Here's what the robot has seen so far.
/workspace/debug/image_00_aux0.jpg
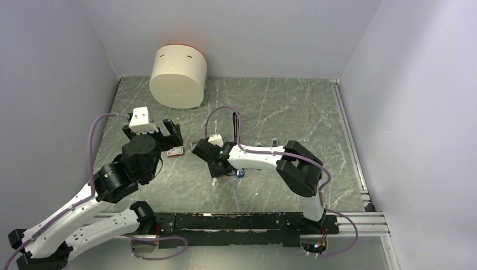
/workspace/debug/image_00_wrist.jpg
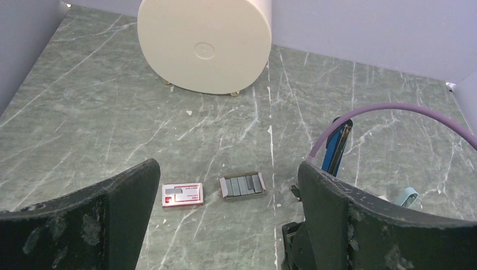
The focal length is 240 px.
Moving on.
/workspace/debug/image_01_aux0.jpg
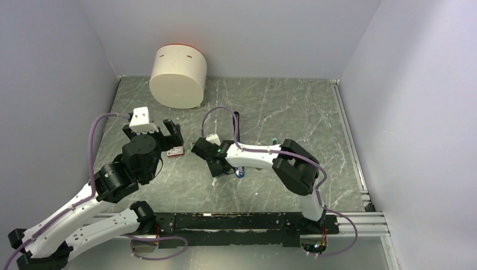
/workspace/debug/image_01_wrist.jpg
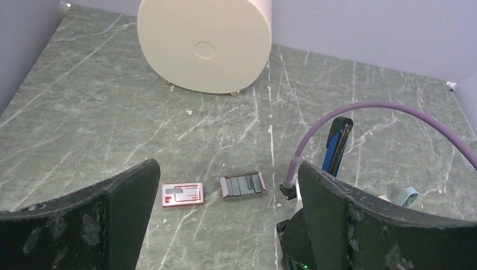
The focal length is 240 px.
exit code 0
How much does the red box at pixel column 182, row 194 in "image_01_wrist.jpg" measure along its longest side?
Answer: 6.7 cm.
